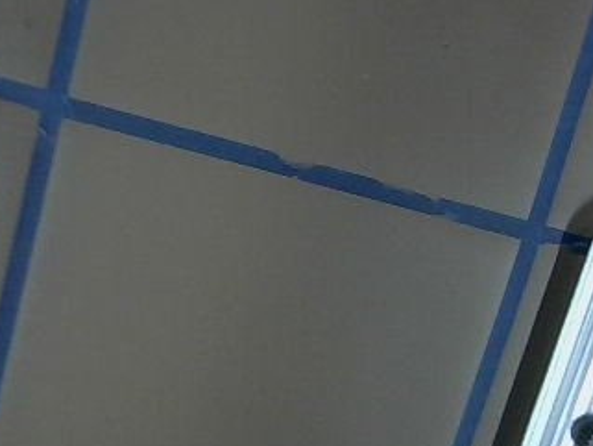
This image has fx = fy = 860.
Query: Checking: how far is the spot at pixel (300, 121) from my camera right now?
(A) 41.2 centimetres
(B) 89.8 centimetres
Result: A
Query: How far does the spot at pixel (309, 113) lie from the point of view of this shot?
(A) 21.4 centimetres
(B) 41.1 centimetres
Result: B
Query: What is the distance between the spot at pixel (571, 93) and the spot at pixel (276, 126), measured point to point?
(A) 8.4 centimetres
(B) 14.4 centimetres
(C) 24.7 centimetres
(D) 4.9 centimetres
Result: B
Query: What depth would a depth sensor at the camera report for the spot at pixel (276, 126)?
(A) 60.9 centimetres
(B) 27.9 centimetres
(C) 41.2 centimetres
(D) 90.0 centimetres
Result: C
Query: How far is the spot at pixel (156, 130) located from the spot at pixel (242, 217)?
(A) 8.2 centimetres
(B) 4.1 centimetres
(C) 5.8 centimetres
(D) 11.7 centimetres
Result: C
Query: Give me the depth of the spot at pixel (542, 297).
(A) 43.3 centimetres
(B) 105.6 centimetres
(C) 67.6 centimetres
Result: A
Query: If I'm looking through this camera, how far away is the spot at pixel (571, 93)?
(A) 41.5 centimetres
(B) 28.4 centimetres
(C) 60.6 centimetres
(D) 19.4 centimetres
Result: A
